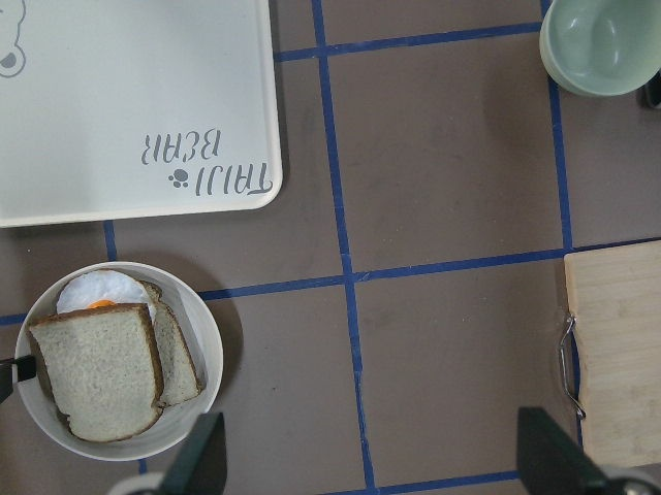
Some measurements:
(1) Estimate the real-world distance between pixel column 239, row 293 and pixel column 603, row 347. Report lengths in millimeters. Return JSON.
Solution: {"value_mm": 394}
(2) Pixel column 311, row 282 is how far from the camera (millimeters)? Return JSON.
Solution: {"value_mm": 516}
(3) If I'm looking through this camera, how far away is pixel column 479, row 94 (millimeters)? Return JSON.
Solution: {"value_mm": 505}
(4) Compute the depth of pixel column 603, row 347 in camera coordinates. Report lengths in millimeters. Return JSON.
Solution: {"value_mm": 512}
